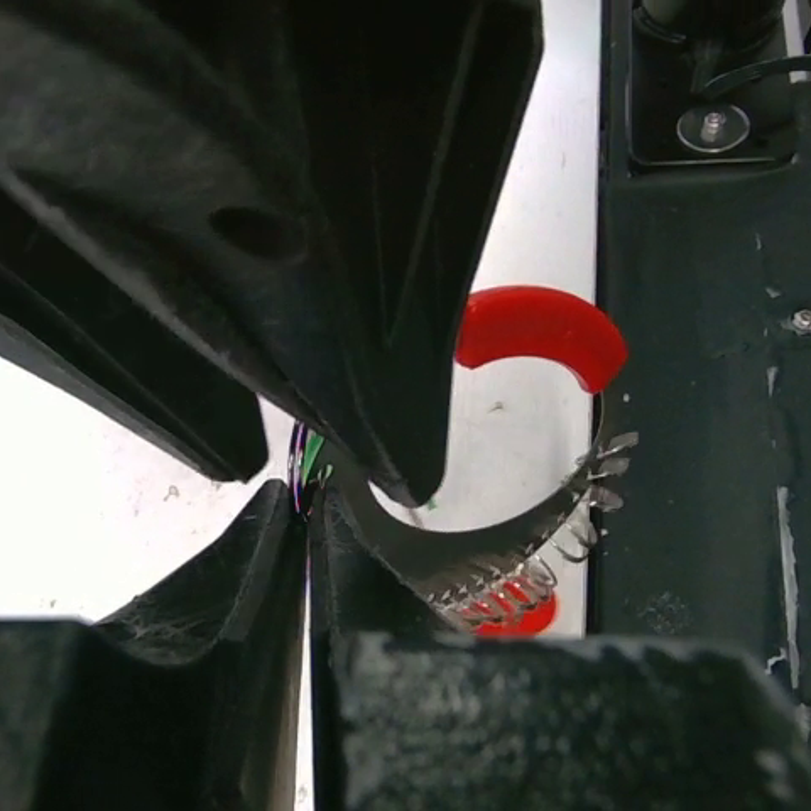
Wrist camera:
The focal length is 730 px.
Give the along-axis distance from the fingertip plane to the black base strip seen at <801, 509>. Measure in inches. Digits only.
=> 2.4
In this wrist-cam shot, is the black base strip seen at <801, 509> on the left or the right side of the fingers?
=> right
